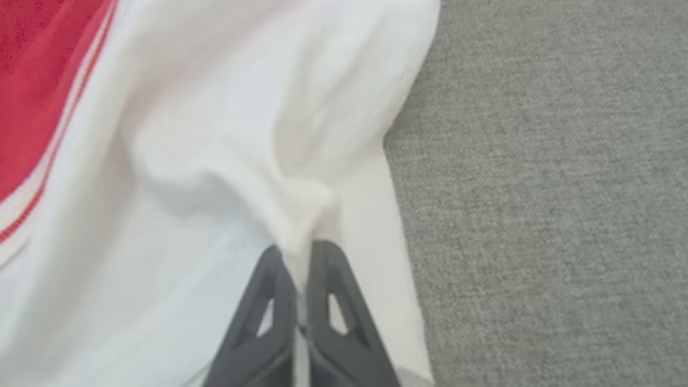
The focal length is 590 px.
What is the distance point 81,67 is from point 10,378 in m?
0.070

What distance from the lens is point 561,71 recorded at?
0.174 metres

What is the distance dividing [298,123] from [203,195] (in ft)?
0.088

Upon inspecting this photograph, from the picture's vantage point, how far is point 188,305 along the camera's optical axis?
11.5 centimetres

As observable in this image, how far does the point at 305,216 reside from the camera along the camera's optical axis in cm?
11.2

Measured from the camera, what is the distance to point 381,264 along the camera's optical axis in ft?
0.417

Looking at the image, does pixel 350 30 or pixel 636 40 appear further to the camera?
pixel 636 40

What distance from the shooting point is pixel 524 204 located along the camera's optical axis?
142 mm

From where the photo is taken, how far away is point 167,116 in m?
0.127

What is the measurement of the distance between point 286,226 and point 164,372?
0.037 metres

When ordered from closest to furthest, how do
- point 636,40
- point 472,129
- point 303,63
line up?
point 303,63 < point 472,129 < point 636,40

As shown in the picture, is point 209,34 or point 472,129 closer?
point 209,34

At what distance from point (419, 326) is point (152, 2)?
88 mm

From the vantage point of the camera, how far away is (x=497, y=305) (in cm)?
12.4

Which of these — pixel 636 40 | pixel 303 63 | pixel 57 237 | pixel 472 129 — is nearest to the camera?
pixel 57 237

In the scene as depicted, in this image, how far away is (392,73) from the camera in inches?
5.60

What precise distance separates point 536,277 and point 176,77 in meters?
0.090

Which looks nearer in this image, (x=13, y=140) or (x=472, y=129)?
(x=13, y=140)

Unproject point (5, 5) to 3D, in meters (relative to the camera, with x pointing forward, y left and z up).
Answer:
(0.144, 0.083, 0.046)

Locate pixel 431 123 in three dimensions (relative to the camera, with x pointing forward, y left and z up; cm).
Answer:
(15.9, -2.3, 1.9)

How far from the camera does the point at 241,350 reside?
3.07 inches

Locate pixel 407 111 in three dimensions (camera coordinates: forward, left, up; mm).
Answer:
(162, -17, 22)

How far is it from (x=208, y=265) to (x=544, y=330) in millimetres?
70
